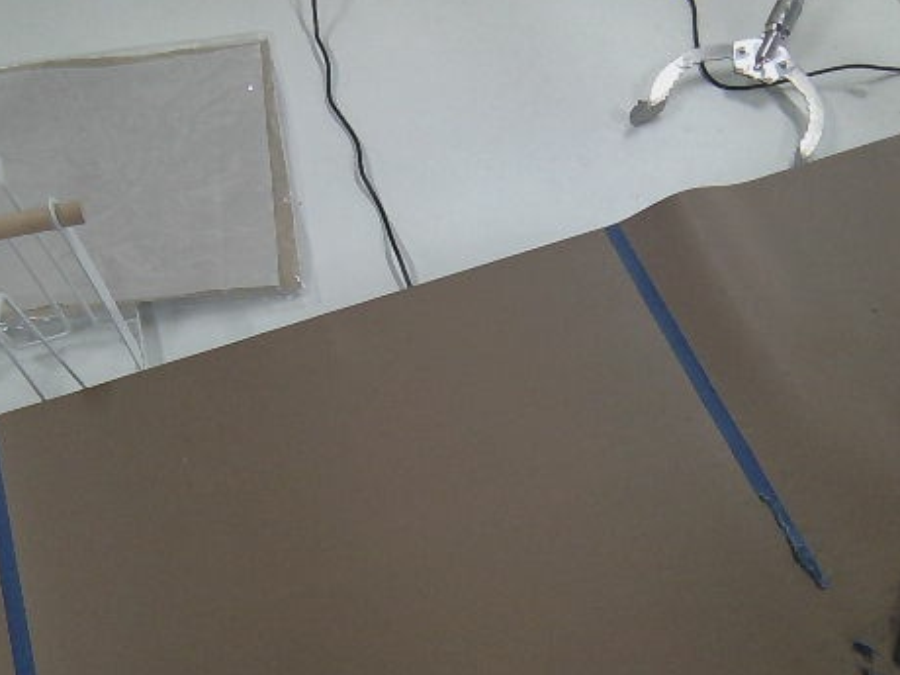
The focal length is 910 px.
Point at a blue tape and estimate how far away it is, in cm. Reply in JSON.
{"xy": [660, 312], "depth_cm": 55.4}
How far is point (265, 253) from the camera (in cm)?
69.7
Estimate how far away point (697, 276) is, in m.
0.564
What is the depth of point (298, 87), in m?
0.783
